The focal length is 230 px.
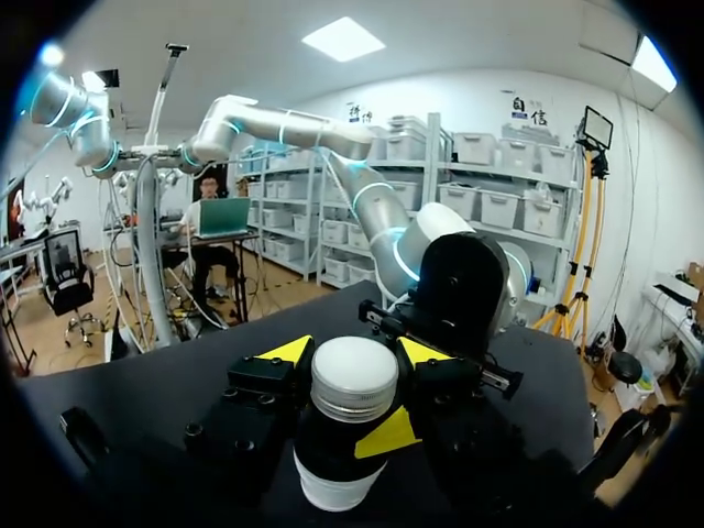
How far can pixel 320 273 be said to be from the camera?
2.504 m

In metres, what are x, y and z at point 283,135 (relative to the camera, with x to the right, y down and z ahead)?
(-0.194, -0.324, 0.525)

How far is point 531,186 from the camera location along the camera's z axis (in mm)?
1405

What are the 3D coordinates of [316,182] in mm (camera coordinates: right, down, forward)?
(-469, -884, 2523)

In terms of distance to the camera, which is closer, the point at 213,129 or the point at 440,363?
the point at 440,363

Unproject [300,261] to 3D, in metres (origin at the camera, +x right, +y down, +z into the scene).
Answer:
(-0.715, 0.024, 2.885)

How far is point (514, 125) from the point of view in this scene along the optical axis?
1.481 m

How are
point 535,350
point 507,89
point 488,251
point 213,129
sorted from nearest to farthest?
point 488,251 < point 535,350 < point 213,129 < point 507,89

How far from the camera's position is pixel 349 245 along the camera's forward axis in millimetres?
2164

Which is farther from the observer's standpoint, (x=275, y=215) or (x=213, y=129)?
(x=275, y=215)

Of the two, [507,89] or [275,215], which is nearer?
[507,89]

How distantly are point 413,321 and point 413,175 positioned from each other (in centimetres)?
211.9

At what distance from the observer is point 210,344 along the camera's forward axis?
347 millimetres

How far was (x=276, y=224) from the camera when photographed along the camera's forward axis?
9.815 ft

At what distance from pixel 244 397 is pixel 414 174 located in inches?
87.92

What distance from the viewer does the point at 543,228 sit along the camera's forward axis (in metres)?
1.159

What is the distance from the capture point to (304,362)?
9.3 centimetres

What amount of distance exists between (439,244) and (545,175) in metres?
1.623

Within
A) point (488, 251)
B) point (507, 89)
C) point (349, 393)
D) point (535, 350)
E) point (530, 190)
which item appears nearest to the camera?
point (349, 393)

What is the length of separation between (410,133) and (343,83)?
164.2cm

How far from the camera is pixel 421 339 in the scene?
0.535 feet

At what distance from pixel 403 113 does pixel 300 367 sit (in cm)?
267.8

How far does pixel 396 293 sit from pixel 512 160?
1556mm
